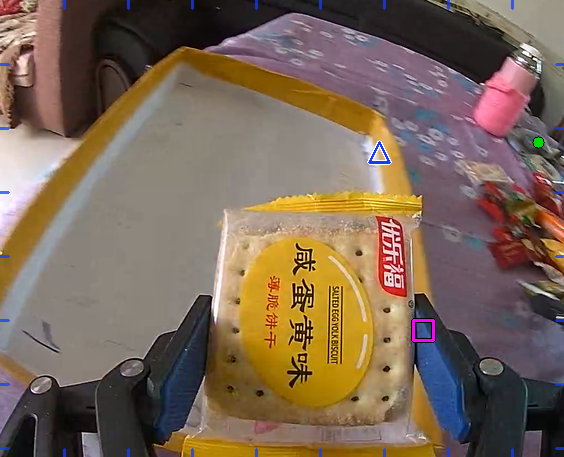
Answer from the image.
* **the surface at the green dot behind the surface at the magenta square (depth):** 13.7 in
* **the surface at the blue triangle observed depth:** 10.5 in
